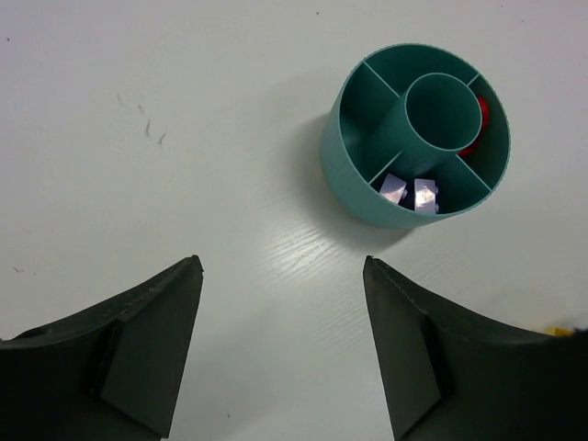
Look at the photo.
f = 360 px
(1) distance from the spot at column 411, row 226 to the central cup seen at column 441, row 110?
Solution: 0.101 meters or so.
(2) Does the central cup seen at column 441, row 110 fall at a range of less than 0.2 meters from the camera? Yes or no?
Solution: No
(3) In this picture, how far from the camera is the spot at column 499, row 23?
Solution: Estimated at 0.440 meters.
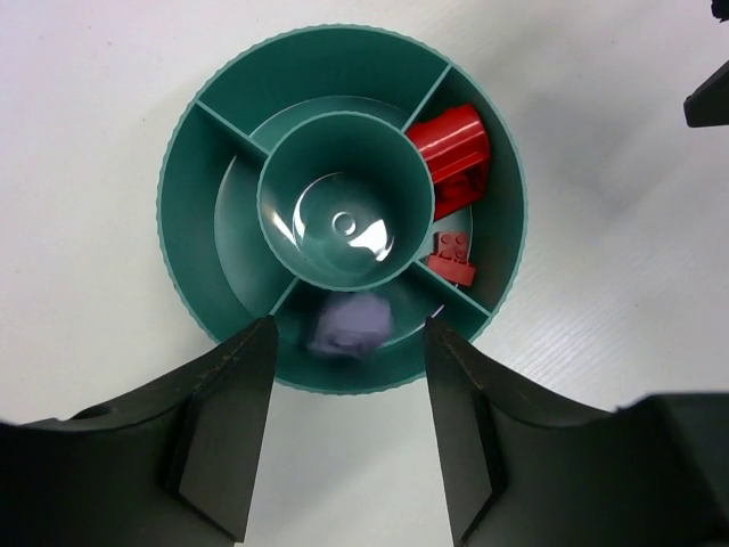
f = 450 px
(4) distance from the small purple plastic brick seen at column 345, row 320 to the spot at column 710, row 267?
Solution: 0.245 meters or so.
(5) Does the round teal plastic dish seen at column 182, row 228 fall at a range of less than 0.3 meters from the camera? Yes or no?
Solution: Yes
(6) In this picture, how far from the camera is the small purple plastic brick seen at column 345, row 320?
Solution: Estimated at 0.206 meters.
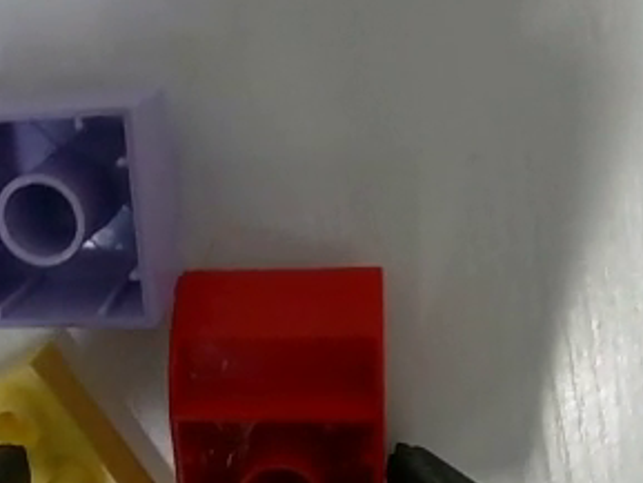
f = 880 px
(7) distance from the lilac brick seen at column 45, row 212 to the red brick seen at column 277, row 441?
Solution: 0.049 meters or so.
(8) Does the spot at column 105, row 477 fall at a range of less than 0.3 meters from the camera? Yes or no?
Solution: Yes
(9) In this picture, how far from the camera is the red brick seen at column 277, row 441?
Solution: Estimated at 0.132 meters.
